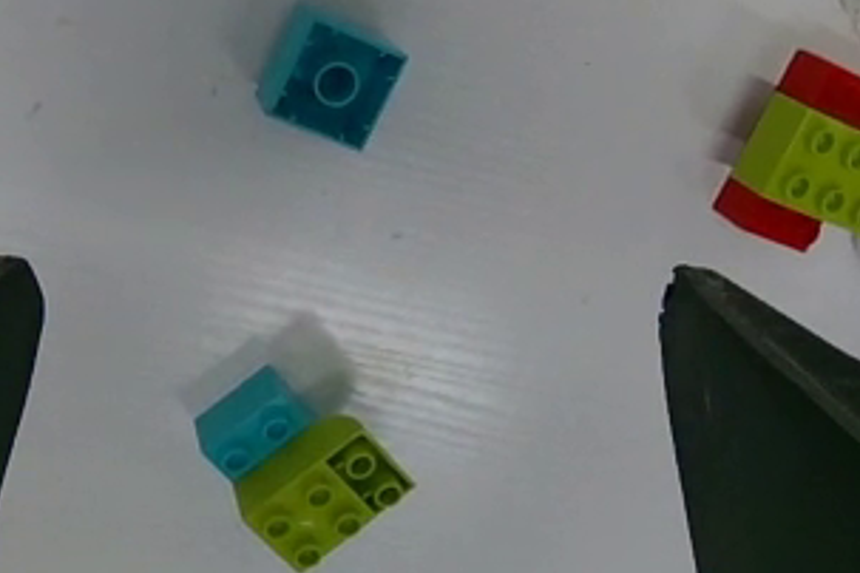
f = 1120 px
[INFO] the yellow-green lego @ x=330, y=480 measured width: 4.5 cm
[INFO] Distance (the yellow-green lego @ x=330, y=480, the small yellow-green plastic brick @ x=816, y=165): 18.3 cm
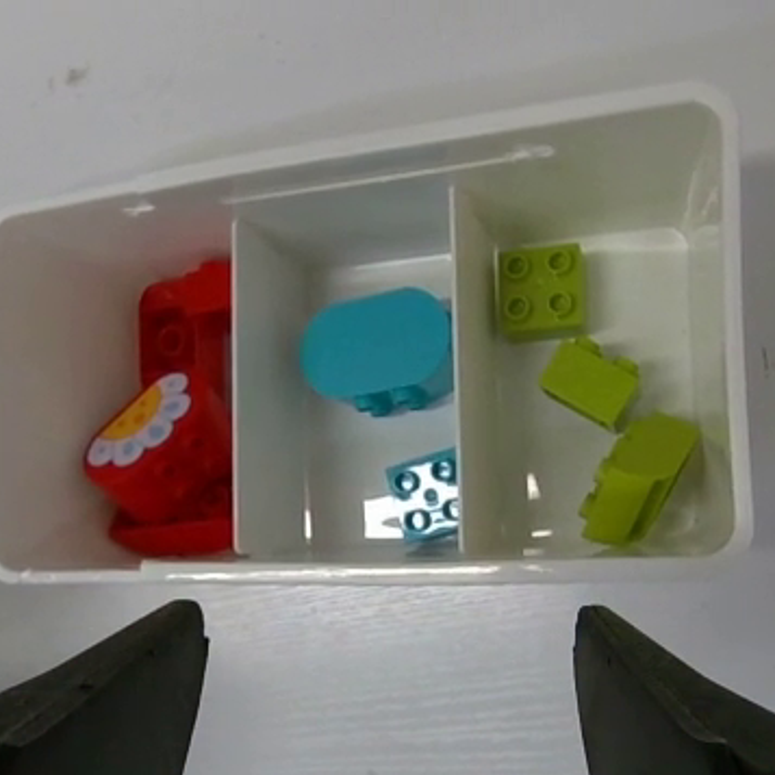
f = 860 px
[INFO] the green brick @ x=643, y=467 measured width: 2.5 cm
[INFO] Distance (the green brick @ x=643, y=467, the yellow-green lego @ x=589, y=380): 4.1 cm
